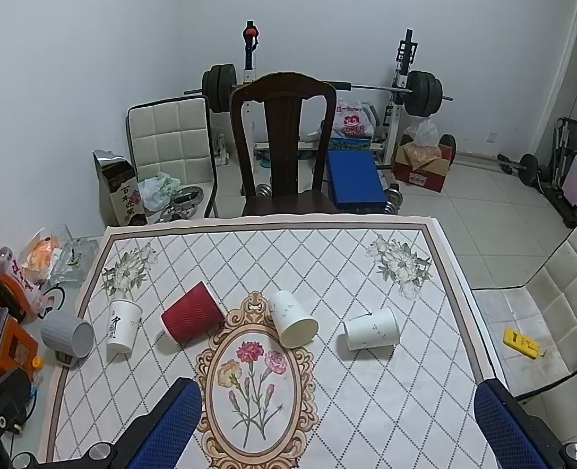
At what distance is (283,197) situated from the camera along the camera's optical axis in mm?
1454

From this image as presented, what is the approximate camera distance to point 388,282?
0.668m

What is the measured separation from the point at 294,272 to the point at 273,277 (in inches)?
1.89

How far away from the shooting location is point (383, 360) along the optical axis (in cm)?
53.2

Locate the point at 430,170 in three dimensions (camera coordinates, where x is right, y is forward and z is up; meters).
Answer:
(0.968, 2.117, 0.477)

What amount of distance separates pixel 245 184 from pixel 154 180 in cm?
41.1

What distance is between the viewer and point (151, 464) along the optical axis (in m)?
0.072

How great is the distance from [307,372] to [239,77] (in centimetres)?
209.5

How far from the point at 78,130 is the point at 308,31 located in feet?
5.257

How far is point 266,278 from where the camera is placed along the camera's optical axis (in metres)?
0.686

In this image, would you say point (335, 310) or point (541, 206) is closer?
point (335, 310)

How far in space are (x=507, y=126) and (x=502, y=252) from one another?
137.4 cm

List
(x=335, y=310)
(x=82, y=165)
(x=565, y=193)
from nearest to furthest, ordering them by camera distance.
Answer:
(x=335, y=310) → (x=82, y=165) → (x=565, y=193)

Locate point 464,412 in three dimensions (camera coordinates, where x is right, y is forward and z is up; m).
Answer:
(0.298, 0.442, -0.301)

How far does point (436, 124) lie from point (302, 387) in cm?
250.3

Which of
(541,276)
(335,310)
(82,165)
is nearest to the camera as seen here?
(335,310)

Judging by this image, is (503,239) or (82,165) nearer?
(82,165)

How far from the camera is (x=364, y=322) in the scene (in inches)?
20.90

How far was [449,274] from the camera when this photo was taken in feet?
2.226

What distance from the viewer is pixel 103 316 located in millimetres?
623

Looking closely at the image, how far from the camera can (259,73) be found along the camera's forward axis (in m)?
2.123

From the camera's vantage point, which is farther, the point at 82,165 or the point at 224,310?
the point at 82,165

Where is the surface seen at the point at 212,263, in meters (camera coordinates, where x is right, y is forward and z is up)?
(-0.173, 0.725, -0.061)
